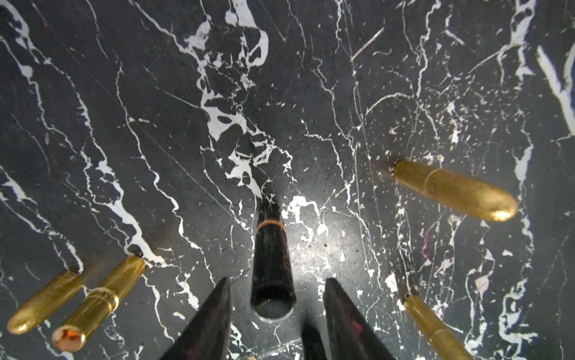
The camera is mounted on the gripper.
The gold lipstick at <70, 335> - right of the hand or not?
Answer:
No
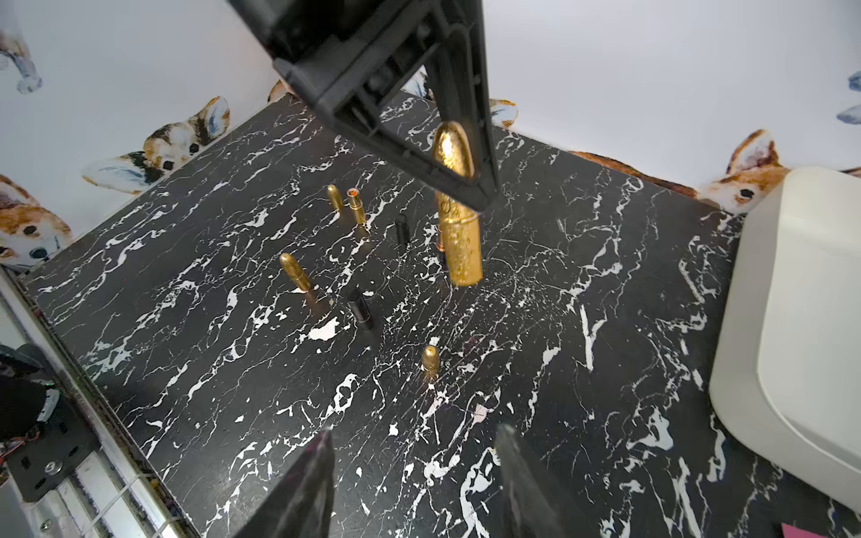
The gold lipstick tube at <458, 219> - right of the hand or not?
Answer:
Yes
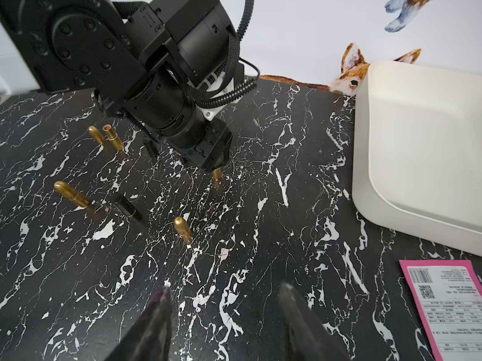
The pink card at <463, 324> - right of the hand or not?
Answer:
Yes
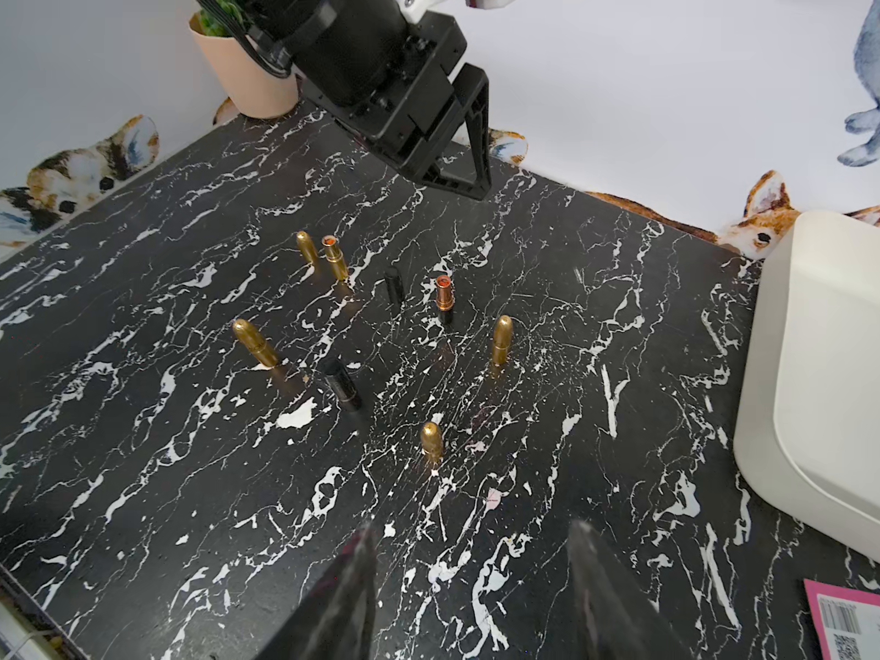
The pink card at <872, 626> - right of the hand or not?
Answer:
Yes
